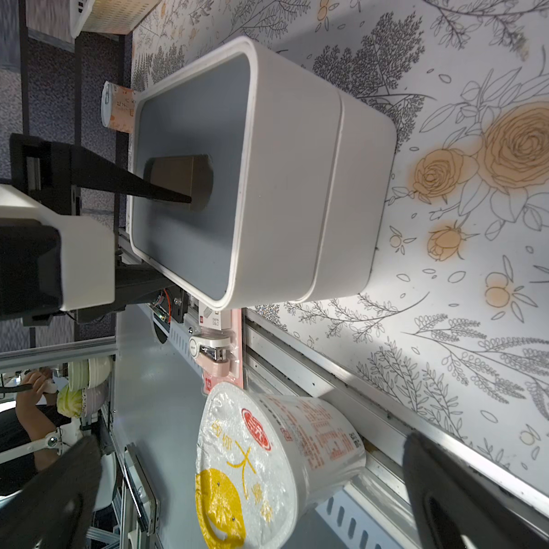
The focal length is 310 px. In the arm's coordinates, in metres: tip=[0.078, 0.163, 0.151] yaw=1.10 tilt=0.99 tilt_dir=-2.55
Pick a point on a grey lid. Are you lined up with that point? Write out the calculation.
Grey lid: at (185, 119)
Going straight down, the gripper lands at: (448, 362)
Gap right in the image ≈ -0.103 m
Gap up in the image ≈ 0.137 m
Image right, in the arm's axes = (cos(yaw), sin(yaw)) = (cos(1.10), sin(1.10)) = (0.454, 0.891)
Image up, in the arm's axes = (-sin(yaw), cos(yaw)) = (-0.891, 0.454)
Move = gap right · image right + gap up · image up = -0.103 · (0.454, 0.891) + 0.137 · (-0.891, 0.454) = (-0.169, -0.030) m
Target = tip + move = (0.078, 0.163) + (-0.169, -0.030) = (-0.091, 0.133) m
Distance to move = √((-0.169)² + (-0.030)²) = 0.172 m
Lined up (within 0.02 m)? 0.172 ≥ 0.02, so no
